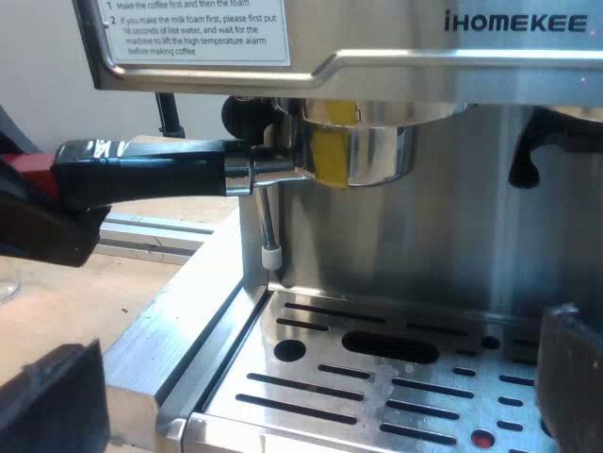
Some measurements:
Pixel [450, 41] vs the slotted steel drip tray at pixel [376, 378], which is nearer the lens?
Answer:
pixel [450, 41]
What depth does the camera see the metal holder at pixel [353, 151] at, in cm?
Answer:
24.5 cm
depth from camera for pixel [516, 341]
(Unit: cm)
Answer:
33.2 cm
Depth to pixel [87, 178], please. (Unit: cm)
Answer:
24.6 cm
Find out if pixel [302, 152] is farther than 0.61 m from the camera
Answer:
nope
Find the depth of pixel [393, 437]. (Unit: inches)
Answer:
11.0 in
